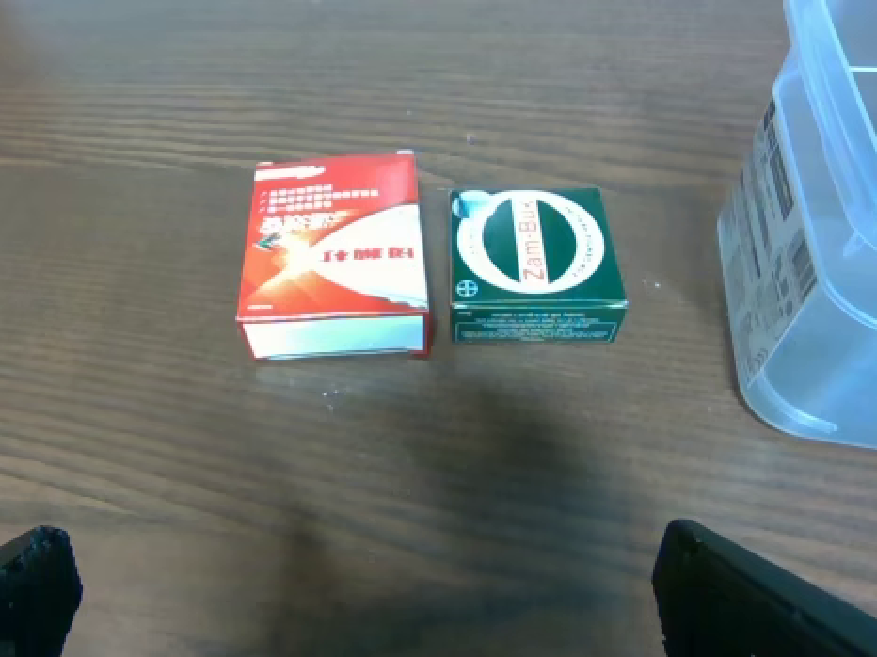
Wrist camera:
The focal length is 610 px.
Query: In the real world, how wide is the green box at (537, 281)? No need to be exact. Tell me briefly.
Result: Somewhere near 6 centimetres.
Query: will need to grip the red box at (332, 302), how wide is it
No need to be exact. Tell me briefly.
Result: Maybe 7 centimetres.
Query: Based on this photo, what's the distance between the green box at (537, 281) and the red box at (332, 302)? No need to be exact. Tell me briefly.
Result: Estimated: 8 centimetres.
